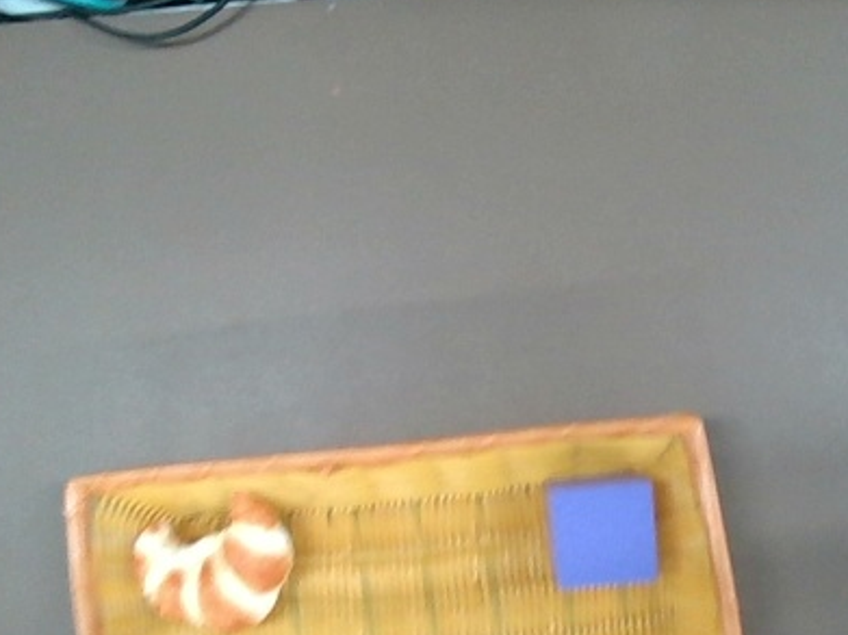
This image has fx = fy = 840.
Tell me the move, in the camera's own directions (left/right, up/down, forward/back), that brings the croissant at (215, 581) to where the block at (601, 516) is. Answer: 9.4 in right, 1.7 in up, 0.9 in back
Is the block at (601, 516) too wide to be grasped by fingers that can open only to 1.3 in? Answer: yes
